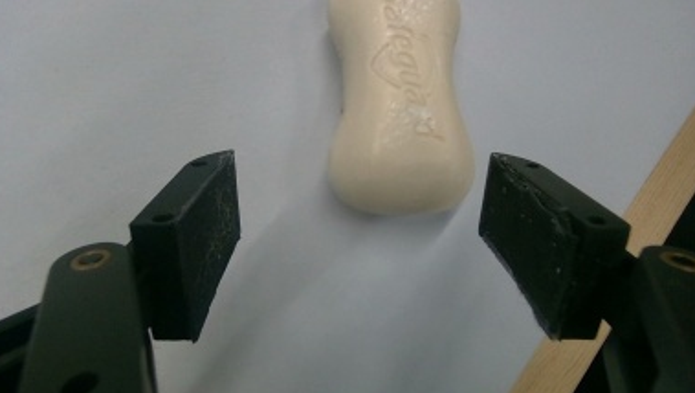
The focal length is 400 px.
Operator: Say how far the soap at <400, 92> is from the spot at <369, 256>.
A. 16 millimeters B. 31 millimeters C. 61 millimeters
Robot: C. 61 millimeters
Operator: What's the depth of the spot at <6, 33> in this frame?
A. 77 millimeters B. 41 millimeters C. 146 millimeters D. 22 millimeters
Robot: C. 146 millimeters
Operator: Say the depth of the spot at <125, 122>.
A. 147 millimeters B. 238 millimeters
Robot: A. 147 millimeters
Operator: What's the front-to-back distance from the spot at <230, 202> to the soap at <400, 92>, relative to the camera?
A. 31 millimeters B. 19 millimeters C. 7 millimeters D. 11 millimeters
Robot: A. 31 millimeters
Operator: The spot at <398, 164> is how far from the camera?
A. 129 millimeters B. 239 millimeters
Robot: A. 129 millimeters
